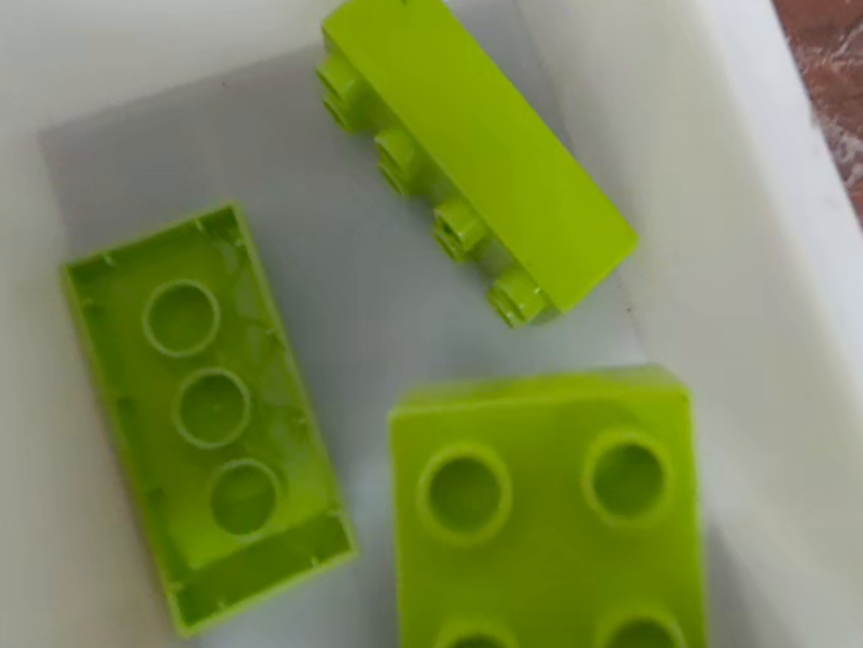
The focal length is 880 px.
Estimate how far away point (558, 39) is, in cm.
17.5
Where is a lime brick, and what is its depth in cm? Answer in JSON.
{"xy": [550, 537], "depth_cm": 8.0}
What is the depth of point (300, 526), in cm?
15.3
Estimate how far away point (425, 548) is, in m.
0.08
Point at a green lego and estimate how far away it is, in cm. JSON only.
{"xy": [472, 151], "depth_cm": 15.1}
